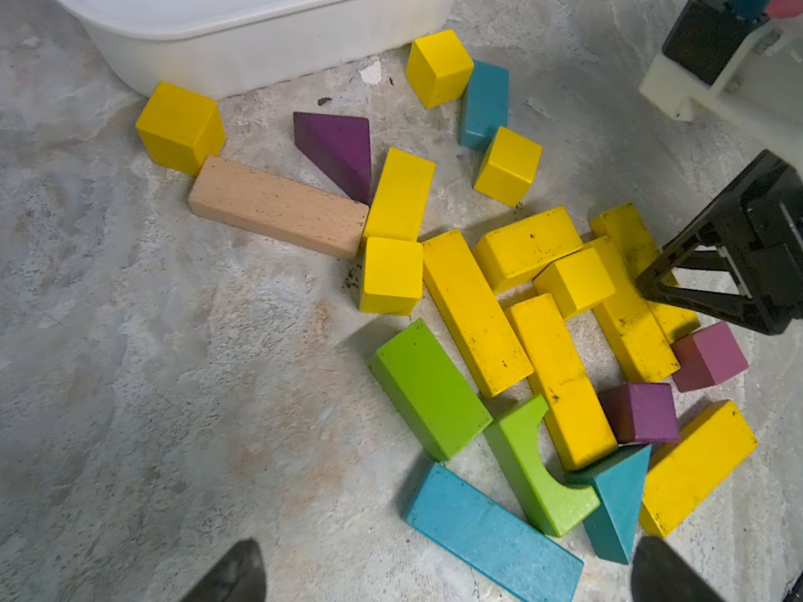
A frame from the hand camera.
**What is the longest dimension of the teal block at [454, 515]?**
8.9 centimetres

